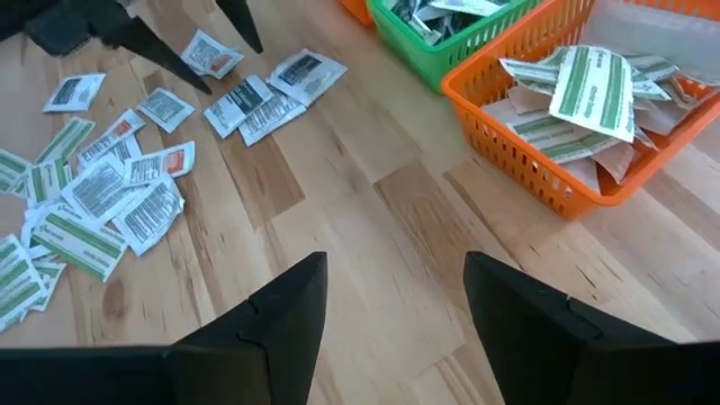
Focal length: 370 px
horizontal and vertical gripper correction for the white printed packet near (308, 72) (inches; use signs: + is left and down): (2.4, -2.0)
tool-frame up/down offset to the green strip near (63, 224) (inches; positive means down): 2.5
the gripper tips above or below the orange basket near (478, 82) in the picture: below
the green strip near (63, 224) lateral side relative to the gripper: left
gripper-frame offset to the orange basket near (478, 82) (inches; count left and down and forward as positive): (-2.3, -1.8, 5.6)
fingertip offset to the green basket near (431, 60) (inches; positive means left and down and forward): (-1.2, -2.3, 6.1)
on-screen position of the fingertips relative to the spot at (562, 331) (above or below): above
